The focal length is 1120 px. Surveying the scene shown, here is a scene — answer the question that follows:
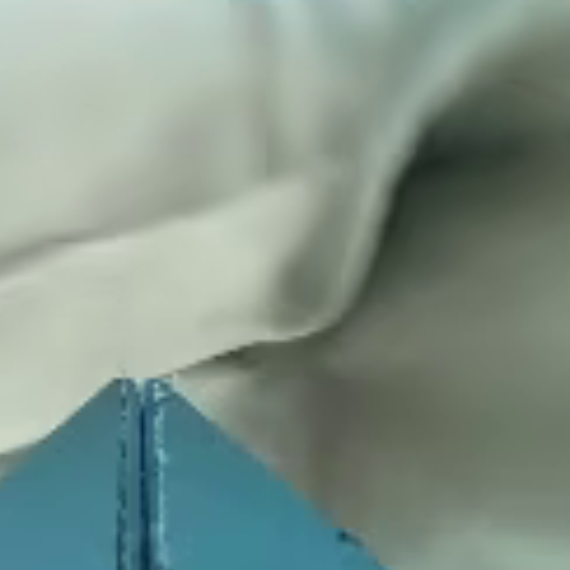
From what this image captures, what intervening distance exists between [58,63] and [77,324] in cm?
6.4

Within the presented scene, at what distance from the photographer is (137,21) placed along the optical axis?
0.852 ft

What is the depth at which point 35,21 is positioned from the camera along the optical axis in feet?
0.79

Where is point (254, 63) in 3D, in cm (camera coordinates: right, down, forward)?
(-0.8, -5.8, 29.0)

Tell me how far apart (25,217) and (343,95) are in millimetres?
107

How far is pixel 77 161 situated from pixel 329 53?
3.42 inches

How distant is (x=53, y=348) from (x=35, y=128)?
0.178ft

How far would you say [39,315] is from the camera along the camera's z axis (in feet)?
0.86

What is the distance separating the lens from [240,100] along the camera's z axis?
29.0 centimetres

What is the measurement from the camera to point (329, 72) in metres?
0.31

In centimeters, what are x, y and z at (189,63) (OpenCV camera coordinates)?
(-2.3, -5.5, 27.4)

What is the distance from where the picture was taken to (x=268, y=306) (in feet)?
1.04

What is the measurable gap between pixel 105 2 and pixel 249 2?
46 millimetres

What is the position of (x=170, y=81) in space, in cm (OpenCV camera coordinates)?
(-2.8, -5.0, 27.2)

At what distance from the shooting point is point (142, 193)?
275mm

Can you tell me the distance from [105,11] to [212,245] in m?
0.07

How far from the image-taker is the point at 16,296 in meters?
0.26

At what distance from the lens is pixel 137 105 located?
0.874ft
